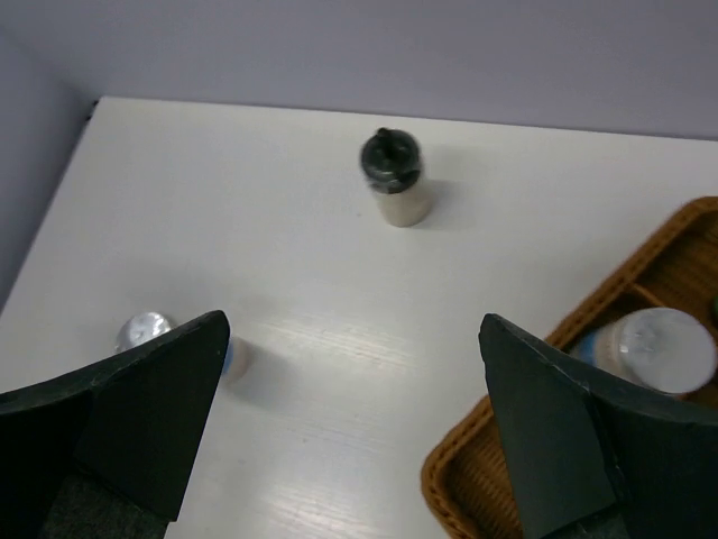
i need the depth for point x=265, y=325
Answer: 52.6cm
i need the depth for the basket at x=477, y=477
Answer: 42.4cm
i need the depth for point x=616, y=366
Answer: 29.5cm
i need the depth for point x=406, y=94
Answer: 52.8cm
i need the depth for point x=601, y=459
Answer: 7.1cm
